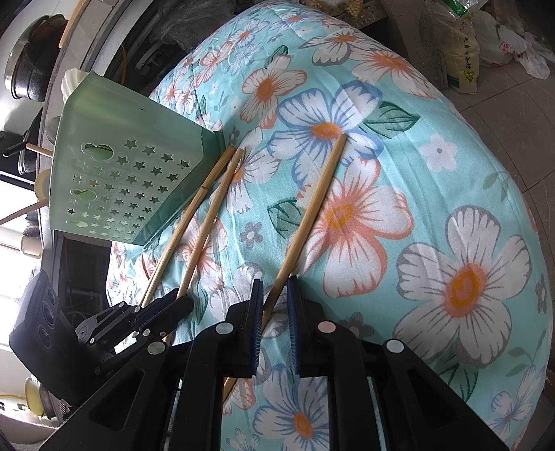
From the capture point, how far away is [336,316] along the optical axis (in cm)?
9.7

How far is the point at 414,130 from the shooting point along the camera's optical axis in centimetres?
8.4

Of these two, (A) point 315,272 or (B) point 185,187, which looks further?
(B) point 185,187

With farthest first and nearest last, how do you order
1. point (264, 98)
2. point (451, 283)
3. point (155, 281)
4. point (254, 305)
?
point (155, 281), point (264, 98), point (254, 305), point (451, 283)

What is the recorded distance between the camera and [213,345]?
6.6cm

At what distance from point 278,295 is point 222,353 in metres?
0.06

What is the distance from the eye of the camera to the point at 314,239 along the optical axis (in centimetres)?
11.3

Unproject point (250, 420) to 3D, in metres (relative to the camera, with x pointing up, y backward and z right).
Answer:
(-0.127, -0.103, -0.017)

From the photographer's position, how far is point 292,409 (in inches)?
3.57

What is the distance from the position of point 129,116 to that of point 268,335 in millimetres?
169

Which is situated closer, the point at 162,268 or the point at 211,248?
the point at 211,248

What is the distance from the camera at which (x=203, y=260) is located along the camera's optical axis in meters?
0.17

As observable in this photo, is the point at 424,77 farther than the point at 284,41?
No

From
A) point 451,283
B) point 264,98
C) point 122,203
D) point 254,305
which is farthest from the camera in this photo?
point 122,203

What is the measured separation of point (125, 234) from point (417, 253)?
0.28 metres

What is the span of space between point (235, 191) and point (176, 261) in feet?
0.31

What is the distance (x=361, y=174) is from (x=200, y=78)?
251 millimetres

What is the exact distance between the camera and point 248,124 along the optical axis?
165 millimetres

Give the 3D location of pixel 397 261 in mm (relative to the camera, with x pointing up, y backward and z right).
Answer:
(-15, -85, 51)

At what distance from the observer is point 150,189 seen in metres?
0.18

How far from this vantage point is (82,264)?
1.05 meters

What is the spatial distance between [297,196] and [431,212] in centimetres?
7.2

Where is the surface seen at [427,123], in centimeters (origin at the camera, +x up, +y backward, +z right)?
(4.8, -8.0, 7.1)
